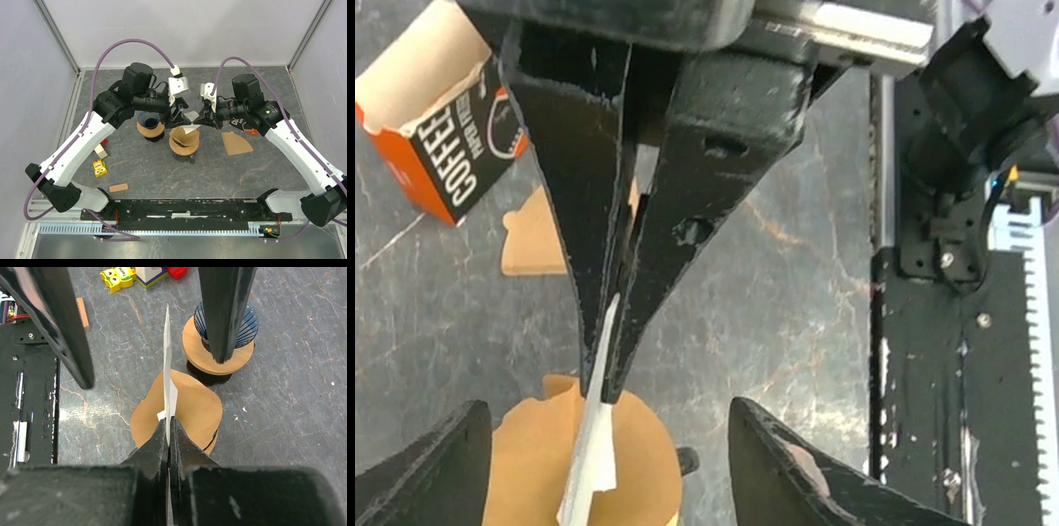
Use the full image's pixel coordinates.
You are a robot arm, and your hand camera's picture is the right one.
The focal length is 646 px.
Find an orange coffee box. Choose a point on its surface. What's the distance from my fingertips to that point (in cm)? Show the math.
Where the fingertips would meet: at (607, 413), depth ≈ 14.9 cm
Orange coffee box: at (434, 116), depth ≈ 41.9 cm
Forward = object depth - fingertip depth = 41.9 - 14.9 = 27.0 cm
Right of the fingertips ≈ -11.6 cm
Down from the fingertips ≈ -16.0 cm
Distance = √(forward² + right² + down²) = √(27.0² + (-11.6)² + (-16.0)²) = 33.5 cm
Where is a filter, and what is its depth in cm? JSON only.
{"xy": [644, 473], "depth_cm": 30.7}
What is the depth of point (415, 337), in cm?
50.7
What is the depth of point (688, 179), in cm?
12.5
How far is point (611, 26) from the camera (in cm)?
9.0
